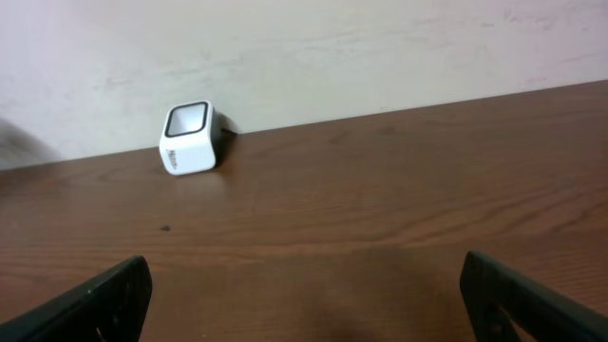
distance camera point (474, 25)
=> 50.7 centimeters
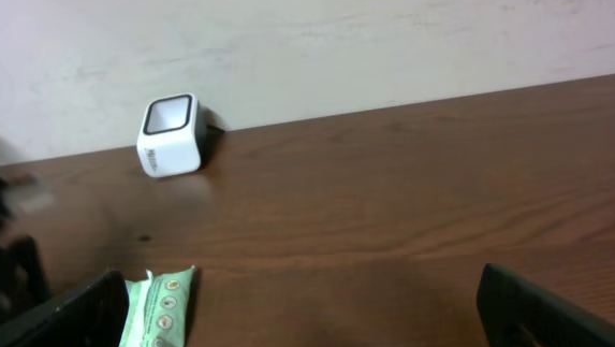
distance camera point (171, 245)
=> 38.1 centimeters
